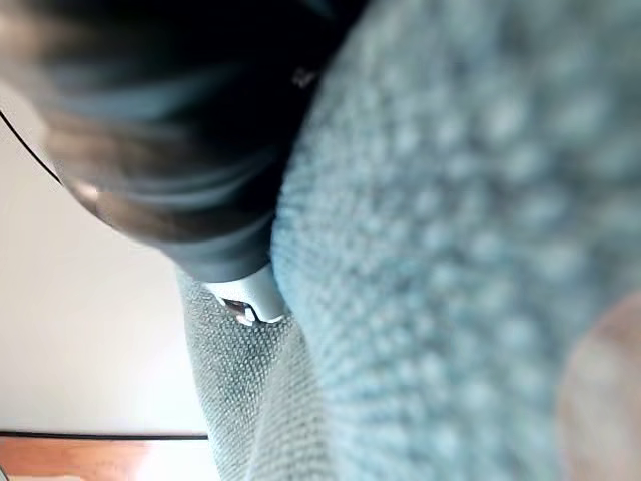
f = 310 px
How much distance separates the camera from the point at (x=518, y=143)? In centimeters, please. Close to 4.2 cm.
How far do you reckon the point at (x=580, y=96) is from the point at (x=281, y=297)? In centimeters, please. approx 7.6 cm
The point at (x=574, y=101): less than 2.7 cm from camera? No.
